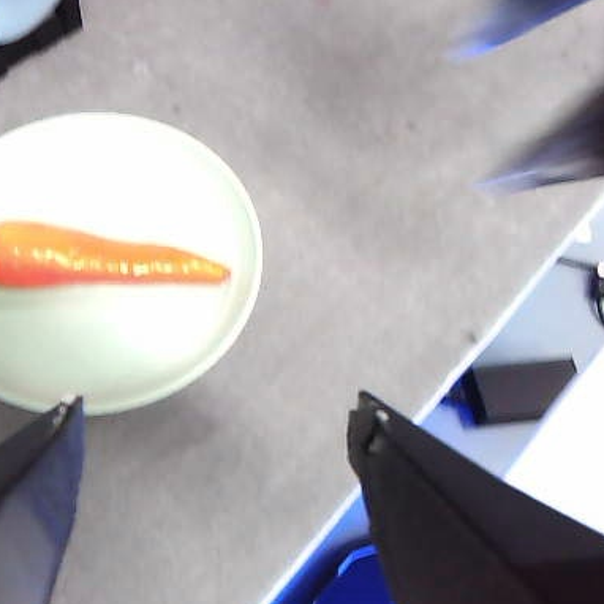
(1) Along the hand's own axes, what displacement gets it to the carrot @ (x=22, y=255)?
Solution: Left 11.0 centimeters, down 6.0 centimeters, forward 27.4 centimeters.
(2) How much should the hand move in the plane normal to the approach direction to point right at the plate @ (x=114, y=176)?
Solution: Left 6.8 centimeters, down 3.2 centimeters.
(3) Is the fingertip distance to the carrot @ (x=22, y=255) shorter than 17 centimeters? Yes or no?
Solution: No.
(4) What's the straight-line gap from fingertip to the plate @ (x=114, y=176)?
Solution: 35.7 centimeters.
